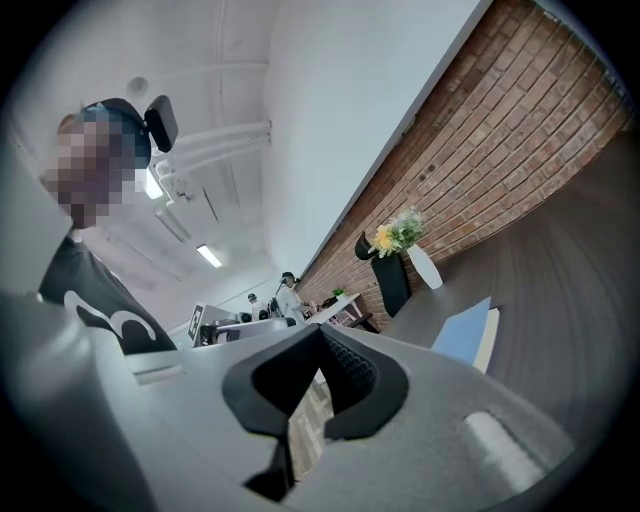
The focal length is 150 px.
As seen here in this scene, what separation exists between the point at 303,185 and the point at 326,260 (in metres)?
0.95

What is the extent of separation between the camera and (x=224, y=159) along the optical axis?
5.466 feet

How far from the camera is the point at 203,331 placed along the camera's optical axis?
0.17m

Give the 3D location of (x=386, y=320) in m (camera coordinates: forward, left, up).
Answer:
(1.427, -0.663, -0.692)

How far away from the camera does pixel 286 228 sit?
221.3 cm

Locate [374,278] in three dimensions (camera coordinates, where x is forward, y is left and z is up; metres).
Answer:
(1.329, -0.474, -0.226)

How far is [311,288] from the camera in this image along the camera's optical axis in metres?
2.93

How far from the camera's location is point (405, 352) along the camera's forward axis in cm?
6.4

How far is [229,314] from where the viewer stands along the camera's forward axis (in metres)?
0.24

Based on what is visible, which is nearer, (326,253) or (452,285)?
(452,285)

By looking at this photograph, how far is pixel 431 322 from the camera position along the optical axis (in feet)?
1.23

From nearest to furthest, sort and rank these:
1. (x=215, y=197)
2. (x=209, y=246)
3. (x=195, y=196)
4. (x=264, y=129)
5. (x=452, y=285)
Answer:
(x=452, y=285), (x=264, y=129), (x=195, y=196), (x=215, y=197), (x=209, y=246)

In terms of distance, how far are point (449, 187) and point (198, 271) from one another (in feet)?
16.67

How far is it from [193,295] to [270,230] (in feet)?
9.69

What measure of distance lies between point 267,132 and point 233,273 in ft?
12.15

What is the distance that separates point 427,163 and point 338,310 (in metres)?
1.42

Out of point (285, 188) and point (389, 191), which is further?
point (285, 188)

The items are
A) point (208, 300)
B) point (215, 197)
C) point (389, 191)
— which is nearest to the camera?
point (389, 191)

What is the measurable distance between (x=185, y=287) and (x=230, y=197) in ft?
10.20

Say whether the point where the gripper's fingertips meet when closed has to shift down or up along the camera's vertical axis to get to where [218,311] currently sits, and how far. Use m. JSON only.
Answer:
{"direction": "down", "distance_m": 0.047}

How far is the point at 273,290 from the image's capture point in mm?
4097

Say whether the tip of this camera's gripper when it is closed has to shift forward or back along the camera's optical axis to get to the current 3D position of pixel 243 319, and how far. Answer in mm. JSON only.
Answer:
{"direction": "forward", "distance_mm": 141}

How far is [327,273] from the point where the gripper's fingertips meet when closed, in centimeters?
195.9

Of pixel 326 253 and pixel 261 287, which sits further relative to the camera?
pixel 261 287

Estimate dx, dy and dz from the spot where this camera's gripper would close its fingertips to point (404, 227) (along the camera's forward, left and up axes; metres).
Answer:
(0.416, -0.314, 0.151)

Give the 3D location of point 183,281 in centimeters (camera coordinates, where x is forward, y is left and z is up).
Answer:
(333.5, 389.0, -78.1)

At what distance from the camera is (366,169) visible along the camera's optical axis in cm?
78.3
